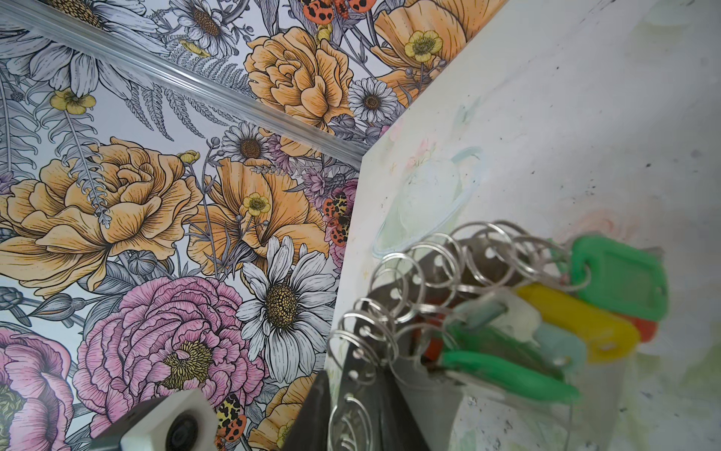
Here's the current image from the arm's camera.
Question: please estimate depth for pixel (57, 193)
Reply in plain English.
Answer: Around 51.4 cm.

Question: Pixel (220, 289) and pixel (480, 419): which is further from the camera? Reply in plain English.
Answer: My answer is pixel (220, 289).

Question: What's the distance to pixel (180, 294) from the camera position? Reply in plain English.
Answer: That's 57.1 cm.

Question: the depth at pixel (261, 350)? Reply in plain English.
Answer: Approximately 61.8 cm.

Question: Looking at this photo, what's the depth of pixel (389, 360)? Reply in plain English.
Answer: About 8.5 cm.

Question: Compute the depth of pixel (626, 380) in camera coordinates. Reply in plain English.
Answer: 15.4 cm or so.

